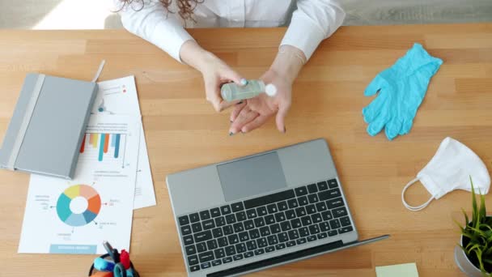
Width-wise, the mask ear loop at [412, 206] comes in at 5.1cm.
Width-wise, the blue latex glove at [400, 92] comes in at 9.1cm.
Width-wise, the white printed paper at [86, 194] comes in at 18.1cm.
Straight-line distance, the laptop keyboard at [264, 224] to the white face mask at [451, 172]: 32.2cm.
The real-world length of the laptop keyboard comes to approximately 26.1cm.
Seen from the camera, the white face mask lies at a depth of 107.2cm.
